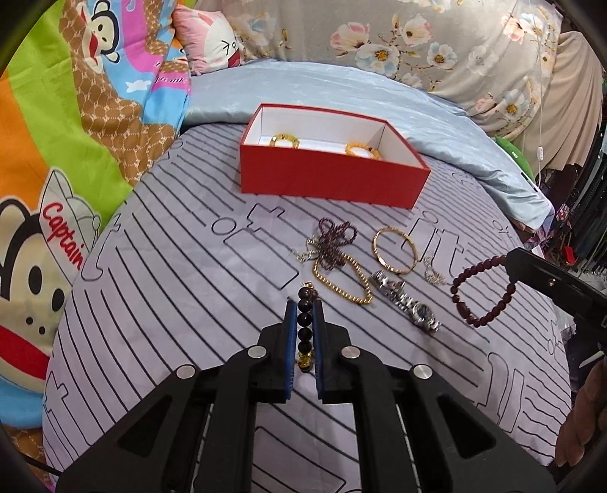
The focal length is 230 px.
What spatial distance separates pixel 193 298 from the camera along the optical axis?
178 millimetres

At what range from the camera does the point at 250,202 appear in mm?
262

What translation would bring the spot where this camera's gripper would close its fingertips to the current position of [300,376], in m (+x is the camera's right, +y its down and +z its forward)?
(-0.002, 0.060, 0.021)

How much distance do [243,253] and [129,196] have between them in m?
0.19

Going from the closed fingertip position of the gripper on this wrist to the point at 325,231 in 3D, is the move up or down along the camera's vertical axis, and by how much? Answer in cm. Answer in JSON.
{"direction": "up", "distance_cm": 5.1}

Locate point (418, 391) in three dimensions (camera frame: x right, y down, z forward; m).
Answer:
(0.035, 0.044, 0.055)

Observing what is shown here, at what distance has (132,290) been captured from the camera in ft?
0.55

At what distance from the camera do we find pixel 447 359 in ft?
0.55

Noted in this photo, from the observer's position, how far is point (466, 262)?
24.7cm

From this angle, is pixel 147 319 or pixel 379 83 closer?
pixel 147 319

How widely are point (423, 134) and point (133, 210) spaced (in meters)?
0.58

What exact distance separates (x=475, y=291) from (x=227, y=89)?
25.99 inches

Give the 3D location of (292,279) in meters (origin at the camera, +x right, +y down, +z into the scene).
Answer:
(-0.010, 0.029, 0.205)

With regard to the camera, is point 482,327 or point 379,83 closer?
point 482,327

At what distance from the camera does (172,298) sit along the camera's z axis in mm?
173

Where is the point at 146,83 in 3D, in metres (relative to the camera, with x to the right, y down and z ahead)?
(-0.339, -0.351, 0.322)

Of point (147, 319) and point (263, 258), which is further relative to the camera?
point (263, 258)

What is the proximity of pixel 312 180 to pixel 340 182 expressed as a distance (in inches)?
1.25

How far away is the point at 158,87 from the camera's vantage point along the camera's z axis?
0.37m

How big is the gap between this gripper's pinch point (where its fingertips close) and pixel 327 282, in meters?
0.08

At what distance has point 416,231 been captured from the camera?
0.880 feet

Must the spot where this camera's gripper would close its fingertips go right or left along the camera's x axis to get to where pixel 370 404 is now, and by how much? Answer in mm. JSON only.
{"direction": "right", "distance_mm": 19}

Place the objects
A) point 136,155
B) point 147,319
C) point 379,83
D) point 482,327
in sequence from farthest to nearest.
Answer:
point 379,83
point 136,155
point 482,327
point 147,319

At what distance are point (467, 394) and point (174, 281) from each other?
28.9cm

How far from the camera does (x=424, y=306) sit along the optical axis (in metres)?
0.20

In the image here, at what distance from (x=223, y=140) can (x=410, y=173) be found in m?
0.30

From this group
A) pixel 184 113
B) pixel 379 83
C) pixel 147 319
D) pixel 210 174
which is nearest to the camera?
pixel 147 319
